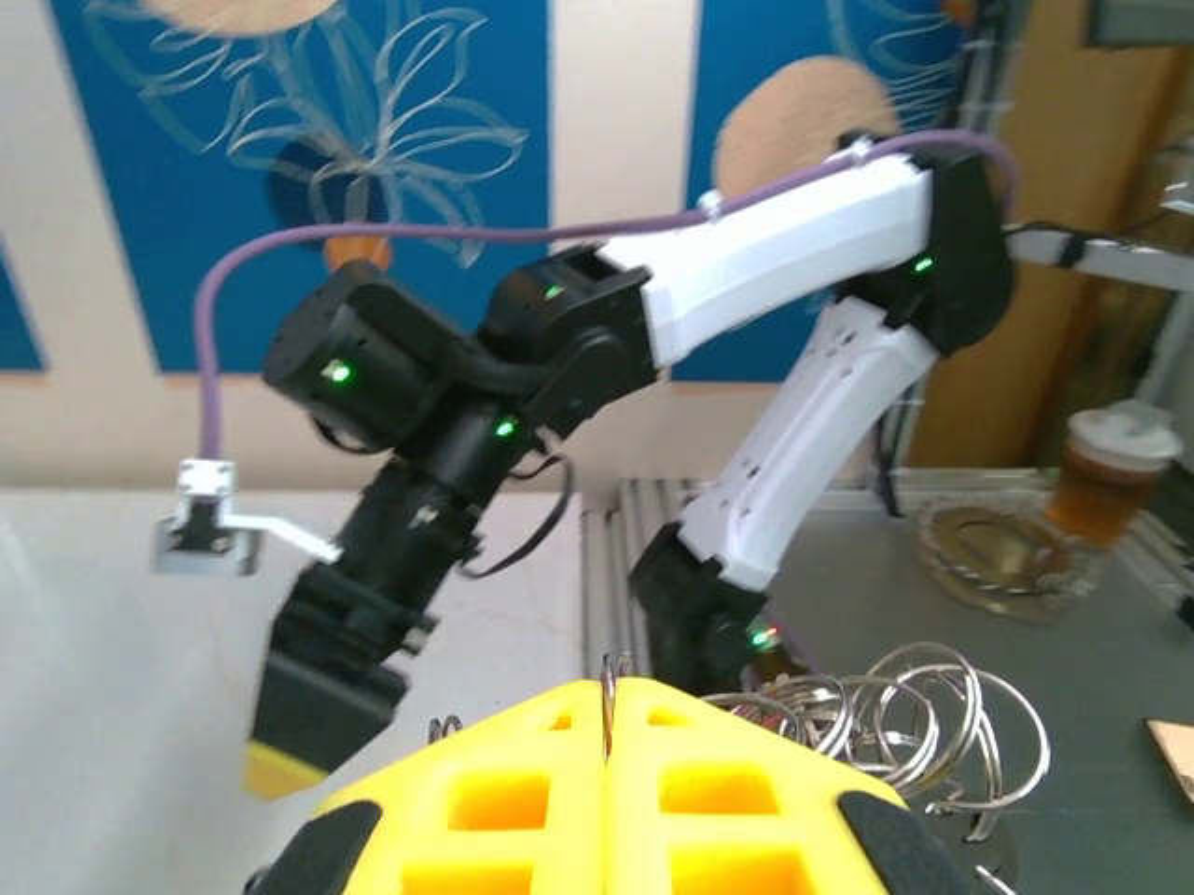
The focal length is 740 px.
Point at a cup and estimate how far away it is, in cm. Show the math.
Pixel: (1122, 446)
Opposite edges: (1060, 529), (1146, 405)
Size in the image = √((1146 − 1060)² + (529 − 405)²) = 151 px
True size ≈ 14.7 cm
Depth = focal length × true size ÷ size in the image = 740 × 14.7 ÷ 151 = 72.0 cm
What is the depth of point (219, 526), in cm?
31.9
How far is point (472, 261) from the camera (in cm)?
71.7
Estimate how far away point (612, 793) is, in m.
0.065
